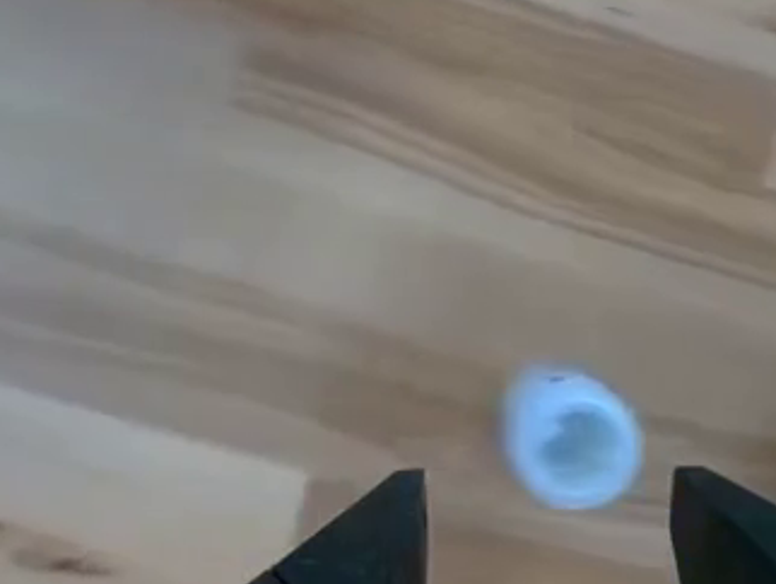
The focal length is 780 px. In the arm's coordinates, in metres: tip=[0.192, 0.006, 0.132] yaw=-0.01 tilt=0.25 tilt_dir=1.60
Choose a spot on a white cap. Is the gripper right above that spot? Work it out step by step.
White cap: at (572, 425)
Where the gripper would land: (524, 372)
Offset right in the image ≈ 0.010 m
Offset up in the image ≈ -0.007 m
Image right, in the arm's axes = (cos(yaw), sin(yaw)) = (cos(-0.01), sin(-0.01)) = (1.000, -0.010)
Image up, in the arm's axes = (-sin(yaw), cos(yaw)) = (0.010, 1.000)
Move = offset right × image right + offset up × image up = 0.010 × (1.000, -0.010) + (-0.007) × (0.010, 1.000) = (0.010, -0.007) m
Target = tip + move = (0.192, 0.006) + (0.010, -0.007) = (0.202, -0.001) m
Distance to move = √(0.010² + (-0.007)²) = 0.012 m
Lined up (within 0.02 m)? 0.012 < 0.02, so yes
